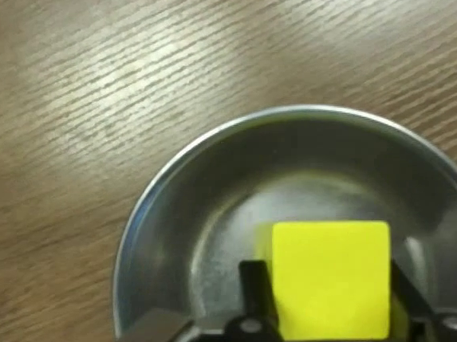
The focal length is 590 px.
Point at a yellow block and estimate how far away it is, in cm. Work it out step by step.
Position in the image: (330, 269)
Opposite edges: (271, 281), (391, 281)
Apparent size = 391 − 271 = 120 px
True size ≈ 3.2 cm
Depth = focal length × true size ÷ apparent size = 590 × 3.2 ÷ 120 = 15.7 cm
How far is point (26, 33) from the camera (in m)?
0.246
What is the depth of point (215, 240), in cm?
23.0
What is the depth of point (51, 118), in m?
0.246
